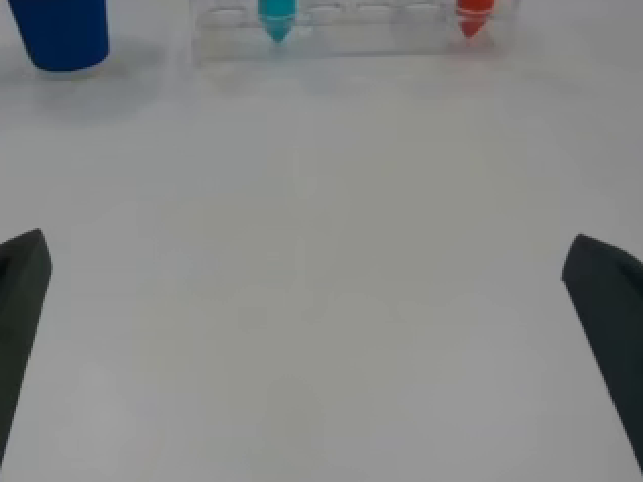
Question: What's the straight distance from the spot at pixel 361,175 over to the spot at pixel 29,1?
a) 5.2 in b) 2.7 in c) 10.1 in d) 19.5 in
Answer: c

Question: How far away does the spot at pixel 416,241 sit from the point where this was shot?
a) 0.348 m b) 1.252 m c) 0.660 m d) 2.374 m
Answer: a

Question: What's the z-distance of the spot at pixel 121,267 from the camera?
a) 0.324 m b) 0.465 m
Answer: a

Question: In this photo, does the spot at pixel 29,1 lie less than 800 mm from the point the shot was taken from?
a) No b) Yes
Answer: b

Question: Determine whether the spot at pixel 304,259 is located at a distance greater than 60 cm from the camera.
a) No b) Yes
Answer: a

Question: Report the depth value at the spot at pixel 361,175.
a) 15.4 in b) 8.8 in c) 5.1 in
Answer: a

